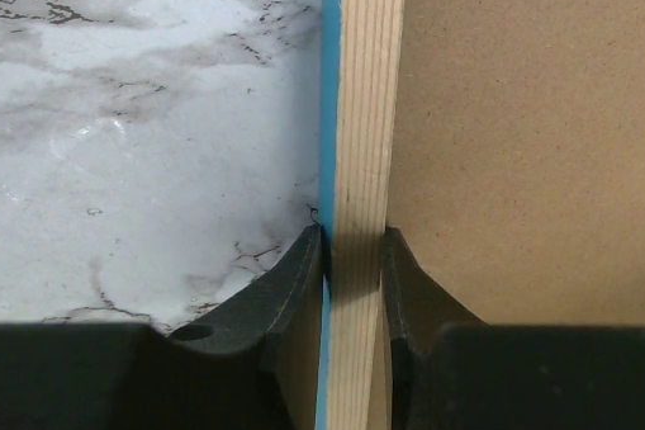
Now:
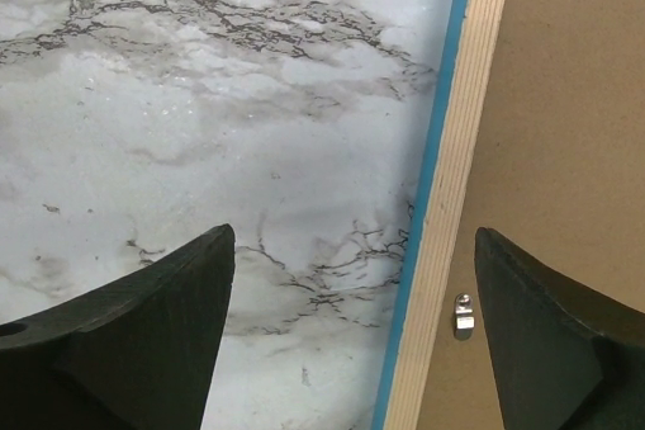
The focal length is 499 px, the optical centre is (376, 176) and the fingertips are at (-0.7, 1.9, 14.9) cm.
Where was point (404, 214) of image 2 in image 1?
[306, 221]
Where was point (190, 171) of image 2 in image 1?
out of view
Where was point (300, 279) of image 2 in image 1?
[180, 324]
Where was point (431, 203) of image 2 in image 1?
[339, 205]
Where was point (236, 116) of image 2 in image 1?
out of view
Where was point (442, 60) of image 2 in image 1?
out of view
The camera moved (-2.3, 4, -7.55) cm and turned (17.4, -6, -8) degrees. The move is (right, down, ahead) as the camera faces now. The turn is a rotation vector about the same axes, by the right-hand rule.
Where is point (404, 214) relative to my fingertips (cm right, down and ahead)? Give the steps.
In image 1: (306, 221)
Lens distortion: small
Without the rotation = (306, 221) rotated by (-17.4, 6, 8) degrees = (339, 374)
Disparity in y = 374 - 214 = 160 px
Pixels from centre = 374 - 176 = 198 px
Depth = (focal length × move down - pixels from centre × move ahead) / disparity = (499 × 4 - 198 × (-7.55)) / 160 = (1996 - (-1494.9)) / 160 = 3490.9 / 160 = 21.8 cm
Right of the camera = (x - centre x) × depth / focal length = (404 - 376) × 21.8 / 499 = 1.2 cm
Down from the camera = (y - centre y) × depth / focal length = (214 - 176) × 21.8 / 499 = 1.7 cm
From the fingertips = (right, down, depth) - fingertips = (1.2, 1.7, 21.8) - (-0.7, 1.9, 14.9) = (1.9, -0.2, 6.9) cm
Between the fingers? no
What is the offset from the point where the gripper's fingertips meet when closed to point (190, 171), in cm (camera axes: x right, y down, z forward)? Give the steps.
In image 1: out of view, so can't triangulate
Estimated depth ≈ 20.2 cm
Right of the camera = (x - centre x) × depth / focal length = (190 - 376) × 20.2 / 499 = -7.5 cm
Down from the camera = (y - centre y) × depth / focal length = (171 - 176) × 20.2 / 499 = -0.2 cm
From the fingertips = (right, down, depth) - fingertips = (-7.5, -0.2, 20.2) - (-0.7, 1.9, 14.9) = (-6.8, -2.1, 5.3) cm
Between the fingers? no
